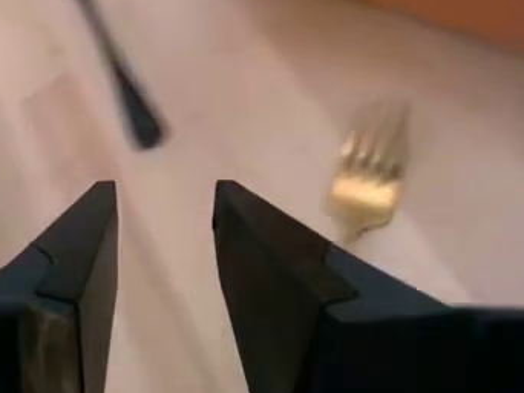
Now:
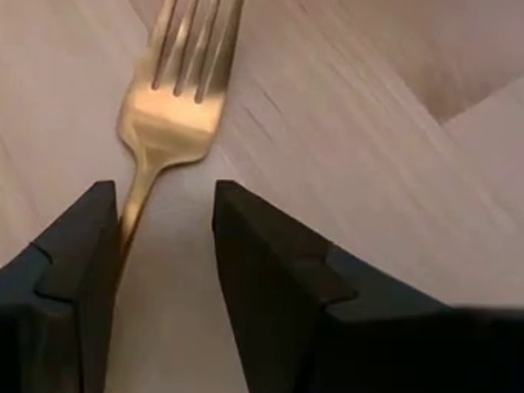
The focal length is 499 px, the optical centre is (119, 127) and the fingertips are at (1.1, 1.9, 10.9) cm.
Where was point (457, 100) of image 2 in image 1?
out of view
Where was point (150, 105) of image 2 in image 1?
[345, 190]
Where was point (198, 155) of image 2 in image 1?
[383, 221]
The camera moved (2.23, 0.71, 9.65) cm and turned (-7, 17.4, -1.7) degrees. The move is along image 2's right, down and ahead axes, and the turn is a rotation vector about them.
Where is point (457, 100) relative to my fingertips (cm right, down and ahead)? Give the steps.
Same point in image 1: out of view, so can't triangulate
Depth by eye: about 11.7 cm
Right of the camera = (x - centre x) * depth / focal length = (457 - 119) * 11.7 / 499 = 7.9 cm
Down from the camera = (y - centre y) * depth / focal length = (100 - 127) * 11.7 / 499 = -0.6 cm
From the fingertips = (right, down, depth) - fingertips = (7.9, -0.6, 11.7) - (1.1, 1.9, 10.9) = (6.8, -2.5, 0.8) cm
Between the fingers? no
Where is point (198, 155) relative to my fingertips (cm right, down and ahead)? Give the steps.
Same point in image 1: (383, 221)
Lens distortion: too large to triangulate
Depth by eye: about 11.8 cm
Right of the camera = (x - centre x) * depth / focal length = (198 - 119) * 11.8 / 499 = 1.9 cm
Down from the camera = (y - centre y) * depth / focal length = (155 - 127) * 11.8 / 499 = 0.7 cm
From the fingertips = (right, down, depth) - fingertips = (1.9, 0.7, 11.8) - (1.1, 1.9, 10.9) = (0.8, -1.2, 0.9) cm
Between the fingers? maybe
